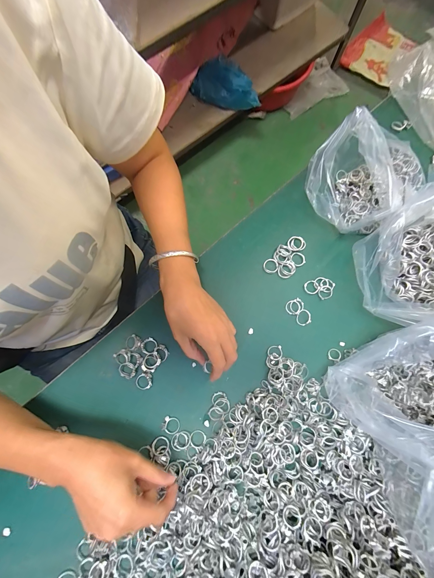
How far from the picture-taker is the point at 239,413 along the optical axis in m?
0.331

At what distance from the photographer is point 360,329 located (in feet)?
1.199

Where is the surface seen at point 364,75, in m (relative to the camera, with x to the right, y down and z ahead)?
(0.748, -1.088, 1.237)

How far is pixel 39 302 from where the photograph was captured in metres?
0.224

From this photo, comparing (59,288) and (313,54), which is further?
(313,54)

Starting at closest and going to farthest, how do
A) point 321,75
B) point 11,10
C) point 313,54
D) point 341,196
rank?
point 11,10 → point 341,196 → point 313,54 → point 321,75

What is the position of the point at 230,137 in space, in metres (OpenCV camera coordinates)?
(0.067, -0.744, 1.191)

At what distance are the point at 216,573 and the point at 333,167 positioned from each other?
56.5 centimetres

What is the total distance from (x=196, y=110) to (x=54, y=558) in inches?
52.03

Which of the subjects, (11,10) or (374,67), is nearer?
(11,10)

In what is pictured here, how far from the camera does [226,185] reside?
117.2 cm

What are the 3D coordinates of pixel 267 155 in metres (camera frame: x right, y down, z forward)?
(0.251, -0.662, 1.206)

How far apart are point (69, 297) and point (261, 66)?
1.247 meters

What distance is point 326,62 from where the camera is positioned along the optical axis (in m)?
1.236

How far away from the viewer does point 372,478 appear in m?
0.302

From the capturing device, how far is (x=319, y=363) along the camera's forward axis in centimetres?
35.2

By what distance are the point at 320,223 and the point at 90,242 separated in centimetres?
33.6

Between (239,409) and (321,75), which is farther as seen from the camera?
(321,75)

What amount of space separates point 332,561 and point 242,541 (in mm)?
101

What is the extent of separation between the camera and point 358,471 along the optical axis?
0.994ft

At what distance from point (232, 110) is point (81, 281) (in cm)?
105.6

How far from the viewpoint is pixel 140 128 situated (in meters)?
0.259

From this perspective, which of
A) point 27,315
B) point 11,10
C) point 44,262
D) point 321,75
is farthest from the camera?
point 321,75
